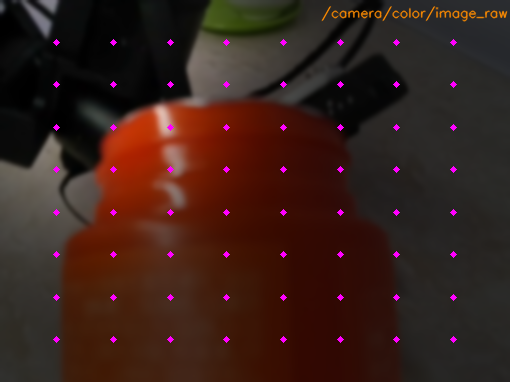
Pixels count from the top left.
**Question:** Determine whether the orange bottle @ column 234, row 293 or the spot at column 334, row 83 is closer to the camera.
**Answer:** The orange bottle @ column 234, row 293.

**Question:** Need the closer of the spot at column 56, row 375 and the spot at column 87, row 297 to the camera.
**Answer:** The spot at column 87, row 297.

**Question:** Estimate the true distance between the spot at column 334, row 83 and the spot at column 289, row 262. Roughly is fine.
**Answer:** 7 in.

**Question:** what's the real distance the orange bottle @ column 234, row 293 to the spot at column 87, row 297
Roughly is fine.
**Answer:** 1 in.

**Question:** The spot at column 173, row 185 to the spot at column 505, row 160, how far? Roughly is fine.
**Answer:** 16 in.

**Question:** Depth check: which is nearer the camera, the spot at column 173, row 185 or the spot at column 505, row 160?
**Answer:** The spot at column 173, row 185.

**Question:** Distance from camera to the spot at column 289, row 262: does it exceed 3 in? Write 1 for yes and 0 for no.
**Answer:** 0

